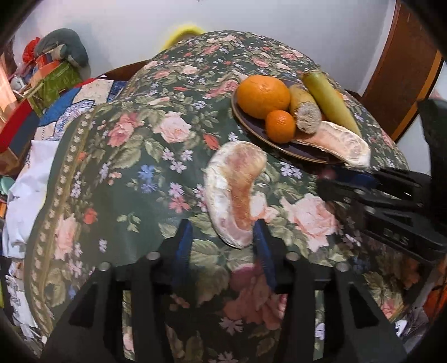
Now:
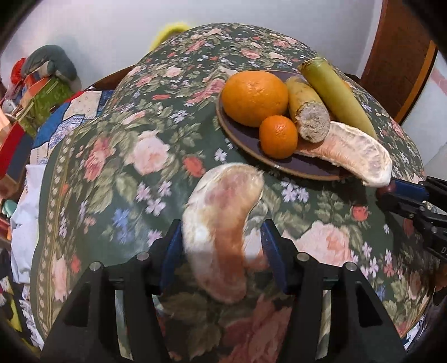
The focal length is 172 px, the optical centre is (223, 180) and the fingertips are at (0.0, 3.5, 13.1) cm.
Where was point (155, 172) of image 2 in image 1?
[178, 143]
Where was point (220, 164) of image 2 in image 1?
[234, 141]
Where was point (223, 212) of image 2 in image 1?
[236, 173]
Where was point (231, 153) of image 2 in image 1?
[242, 136]
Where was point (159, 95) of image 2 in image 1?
[179, 87]
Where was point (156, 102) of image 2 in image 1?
[178, 92]
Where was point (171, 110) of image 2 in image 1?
[192, 99]
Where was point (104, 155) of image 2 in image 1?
[132, 126]
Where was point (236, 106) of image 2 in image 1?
[248, 99]
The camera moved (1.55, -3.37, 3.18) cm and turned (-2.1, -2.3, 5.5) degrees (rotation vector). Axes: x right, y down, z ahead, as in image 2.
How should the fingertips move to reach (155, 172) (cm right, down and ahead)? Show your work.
Same point in image 1: (178, 143)
Lens distortion: small
Without the rotation = (178, 143) rotated by (2.1, 2.3, -5.5) degrees = (181, 141)
Shift in y = 141 - 172 = -31 px
Pixels from centre = 141 - 180 = -39 px
Depth = (focal length · move down - pixels from centre · move ahead) / shift = (172 · (-3.37) - (-39) · 3.18) / (-31) = (-579.64 - (-124.02)) / (-31) = -455.62 / (-31) = 14.7 cm
Right of the camera ≈ -6.2 cm
Down from the camera ≈ -0.6 cm
From the fingertips = (right, down, depth) - fingertips = (-6.2, -0.6, 14.7) - (0.0, 3.5, 13.1) = (-6.2, -4.1, 1.6) cm
Between the fingers? no
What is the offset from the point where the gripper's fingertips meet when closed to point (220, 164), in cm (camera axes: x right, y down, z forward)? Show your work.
Same point in image 1: (234, 141)
Lens distortion: small
Without the rotation = (234, 141) rotated by (2.1, 2.3, -5.5) degrees = (237, 133)
Shift in y = 133 - 164 = -31 px
Pixels from centre = 133 - 180 = -47 px
Depth = (focal length · move down - pixels from centre · move ahead) / shift = (172 · (-3.37) - (-47) · 3.18) / (-31) = (-579.64 - (-149.46)) / (-31) = -430.18 / (-31) = 13.9 cm
Right of the camera = (x - centre x) · depth / focal length = (220 - 223) · 13.9 / 172 = -0.2 cm
Down from the camera = (y - centre y) · depth / focal length = (164 - 180) · 13.9 / 172 = -1.3 cm
From the fingertips = (right, down, depth) - fingertips = (-0.2, -1.3, 13.9) - (0.0, 3.5, 13.1) = (-0.2, -4.8, 0.8) cm
Between the fingers? no
